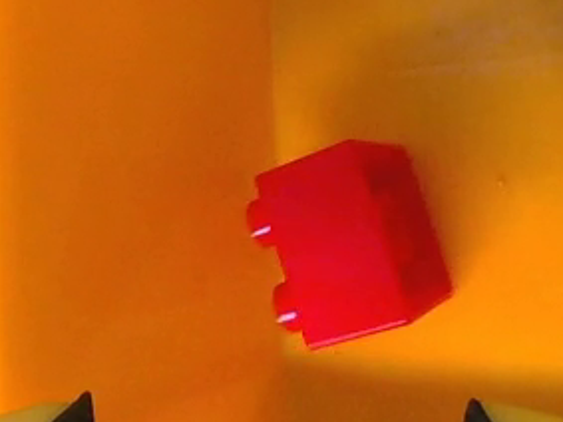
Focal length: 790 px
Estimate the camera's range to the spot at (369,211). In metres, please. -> ~0.130 metres
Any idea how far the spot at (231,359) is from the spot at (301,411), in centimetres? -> ~2.8 centimetres
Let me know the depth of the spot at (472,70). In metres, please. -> ~0.151 metres
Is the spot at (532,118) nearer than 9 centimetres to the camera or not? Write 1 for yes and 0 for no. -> 0
